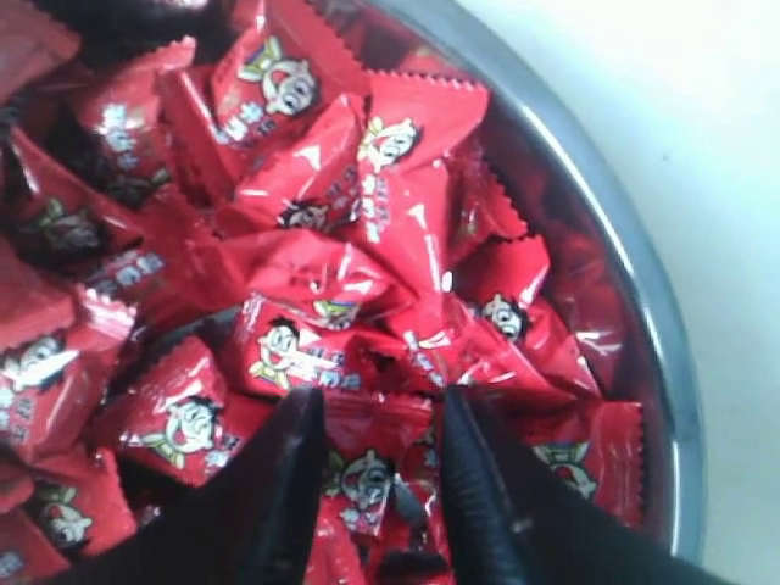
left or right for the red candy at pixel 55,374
left
